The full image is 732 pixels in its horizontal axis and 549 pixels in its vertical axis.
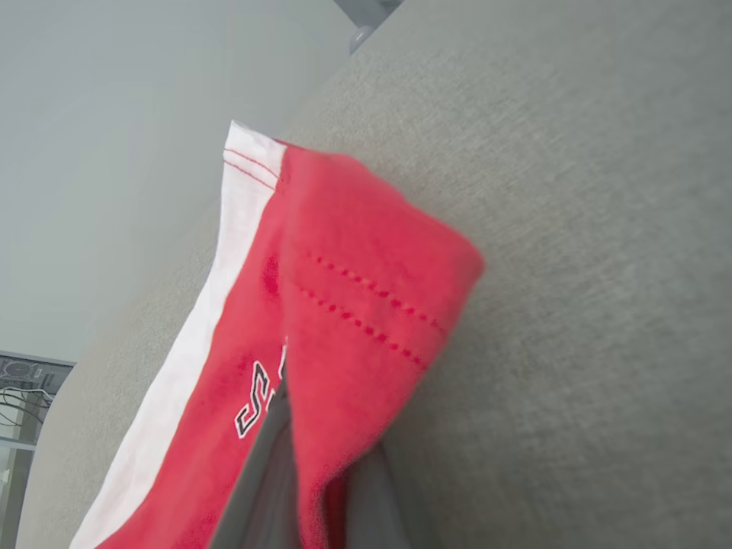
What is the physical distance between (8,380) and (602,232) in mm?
1690

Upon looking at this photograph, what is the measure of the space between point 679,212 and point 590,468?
0.051m

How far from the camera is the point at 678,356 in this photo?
0.069m

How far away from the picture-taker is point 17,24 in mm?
359

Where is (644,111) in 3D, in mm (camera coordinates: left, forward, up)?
(-59, 88, 35)

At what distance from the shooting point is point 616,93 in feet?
0.308

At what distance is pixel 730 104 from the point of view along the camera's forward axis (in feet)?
0.256

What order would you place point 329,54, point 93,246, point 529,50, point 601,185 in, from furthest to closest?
point 93,246 → point 329,54 → point 529,50 → point 601,185

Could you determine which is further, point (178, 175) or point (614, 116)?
point (178, 175)

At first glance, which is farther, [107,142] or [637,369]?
[107,142]

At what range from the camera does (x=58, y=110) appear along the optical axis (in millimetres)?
431

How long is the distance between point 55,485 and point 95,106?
0.443 meters

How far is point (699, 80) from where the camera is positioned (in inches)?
3.28

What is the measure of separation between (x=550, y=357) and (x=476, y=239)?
0.036 metres

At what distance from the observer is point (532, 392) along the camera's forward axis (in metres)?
0.081

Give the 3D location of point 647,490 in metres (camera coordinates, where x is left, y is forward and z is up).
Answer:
(-0.048, 0.064, -0.037)

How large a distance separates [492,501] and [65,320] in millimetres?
908

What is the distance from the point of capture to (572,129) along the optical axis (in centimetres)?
9.7

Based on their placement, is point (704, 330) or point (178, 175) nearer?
point (704, 330)

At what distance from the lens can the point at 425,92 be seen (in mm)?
140

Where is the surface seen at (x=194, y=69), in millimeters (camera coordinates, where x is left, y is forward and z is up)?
(205, 443, 245)

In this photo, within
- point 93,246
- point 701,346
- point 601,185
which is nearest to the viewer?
point 701,346

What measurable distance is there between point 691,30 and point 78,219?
2.305 ft
